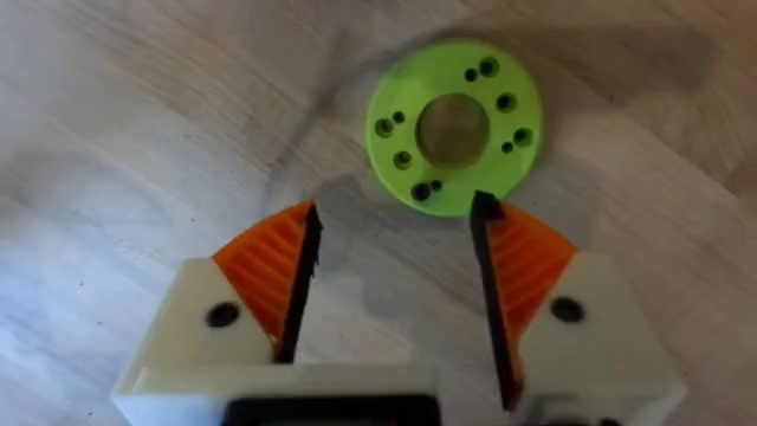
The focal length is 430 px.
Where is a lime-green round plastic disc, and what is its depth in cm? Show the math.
Location: (464, 66)
Edge pixels: (372, 166), (535, 87)
Apparent size = sqrt((535 - 372)**2 + (166 - 87)**2) = 181 px
Real size ~ 9.2 cm
Distance from the camera = focal length * real size / apparent size = 430 * 9.2 / 181 = 21.9 cm
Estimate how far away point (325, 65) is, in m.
0.24
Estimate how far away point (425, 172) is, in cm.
23.0
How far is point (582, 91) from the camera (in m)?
0.23
